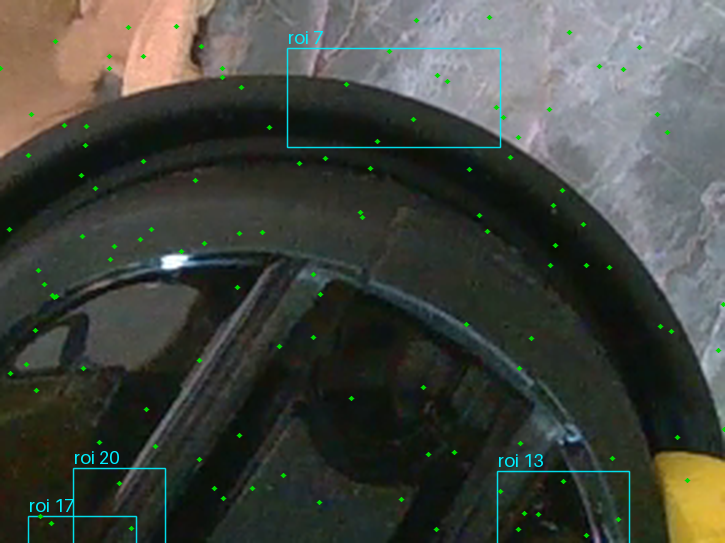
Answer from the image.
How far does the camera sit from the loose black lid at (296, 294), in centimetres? 8.5 centimetres.
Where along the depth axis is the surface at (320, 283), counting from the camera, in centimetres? 8.5 centimetres.
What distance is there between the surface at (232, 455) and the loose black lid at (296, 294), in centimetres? 1.5 centimetres.
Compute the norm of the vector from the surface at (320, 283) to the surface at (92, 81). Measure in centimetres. 20.7 centimetres.
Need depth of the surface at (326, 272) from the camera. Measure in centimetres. 8.4 centimetres.
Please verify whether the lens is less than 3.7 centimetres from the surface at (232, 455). Nope.
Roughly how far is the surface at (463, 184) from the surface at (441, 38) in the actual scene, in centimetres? 12.3 centimetres.
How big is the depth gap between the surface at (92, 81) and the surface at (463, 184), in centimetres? 17.2 centimetres.
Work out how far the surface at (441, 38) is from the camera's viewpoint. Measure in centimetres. 21.7 centimetres.
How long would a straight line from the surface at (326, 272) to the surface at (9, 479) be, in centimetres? 3.2 centimetres.
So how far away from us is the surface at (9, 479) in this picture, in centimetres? 8.8 centimetres.
